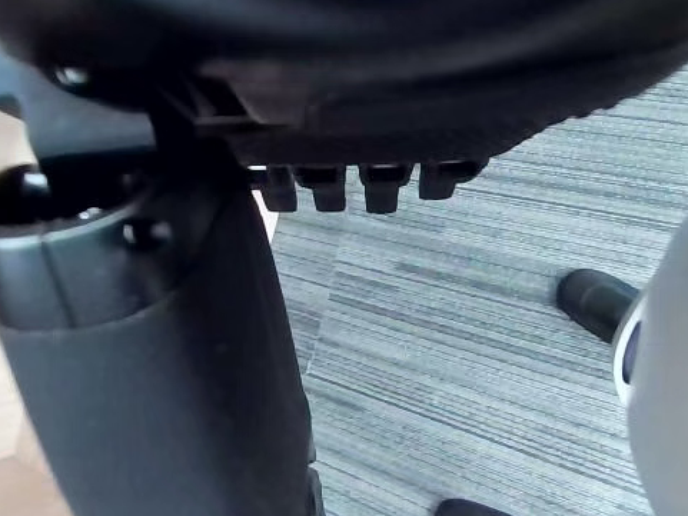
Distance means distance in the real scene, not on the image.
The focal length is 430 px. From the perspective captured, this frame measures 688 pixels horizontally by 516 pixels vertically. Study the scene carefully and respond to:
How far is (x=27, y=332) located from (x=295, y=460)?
0.051 meters

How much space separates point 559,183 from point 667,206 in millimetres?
121

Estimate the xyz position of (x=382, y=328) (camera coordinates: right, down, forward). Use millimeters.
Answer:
(56, 101, 621)

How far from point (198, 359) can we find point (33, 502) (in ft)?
2.605

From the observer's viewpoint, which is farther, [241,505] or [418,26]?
[241,505]

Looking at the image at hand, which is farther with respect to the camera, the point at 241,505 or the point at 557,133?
the point at 557,133

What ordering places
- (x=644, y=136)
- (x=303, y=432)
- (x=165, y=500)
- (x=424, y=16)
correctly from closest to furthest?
(x=424, y=16) → (x=165, y=500) → (x=303, y=432) → (x=644, y=136)

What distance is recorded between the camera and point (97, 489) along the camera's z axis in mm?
63

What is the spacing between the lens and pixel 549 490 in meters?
0.534

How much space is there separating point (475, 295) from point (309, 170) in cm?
52.2

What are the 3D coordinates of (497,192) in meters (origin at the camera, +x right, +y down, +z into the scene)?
(0.206, -0.089, 0.590)

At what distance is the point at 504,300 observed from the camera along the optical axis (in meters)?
0.573

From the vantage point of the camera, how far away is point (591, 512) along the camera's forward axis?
517 millimetres

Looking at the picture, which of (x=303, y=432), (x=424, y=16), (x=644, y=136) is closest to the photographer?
(x=424, y=16)

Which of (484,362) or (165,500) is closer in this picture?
(165,500)

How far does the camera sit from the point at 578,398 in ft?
1.753

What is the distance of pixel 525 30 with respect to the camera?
0.044 metres

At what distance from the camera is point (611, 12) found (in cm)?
4.3

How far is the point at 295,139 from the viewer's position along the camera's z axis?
6.5 cm

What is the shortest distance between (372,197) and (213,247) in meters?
0.073

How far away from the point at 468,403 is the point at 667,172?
14.77 inches

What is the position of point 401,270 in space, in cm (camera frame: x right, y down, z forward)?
(8.2, 1.9, 62.1)

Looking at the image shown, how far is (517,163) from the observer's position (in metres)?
0.585
